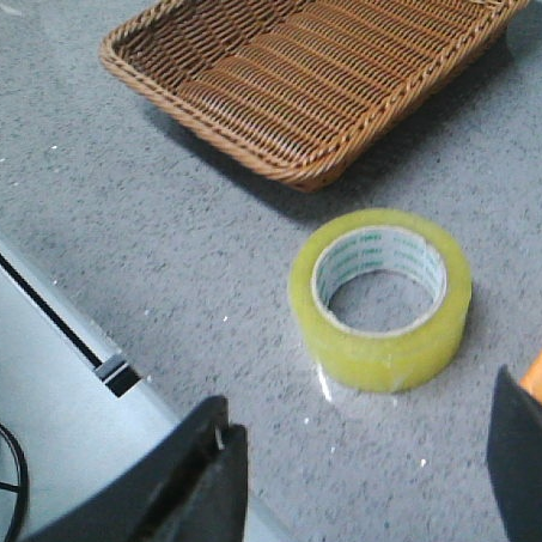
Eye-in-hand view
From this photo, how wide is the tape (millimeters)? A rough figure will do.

107 mm

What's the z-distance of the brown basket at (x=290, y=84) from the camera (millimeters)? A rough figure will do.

514 mm

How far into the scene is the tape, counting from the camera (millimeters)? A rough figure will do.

383 mm

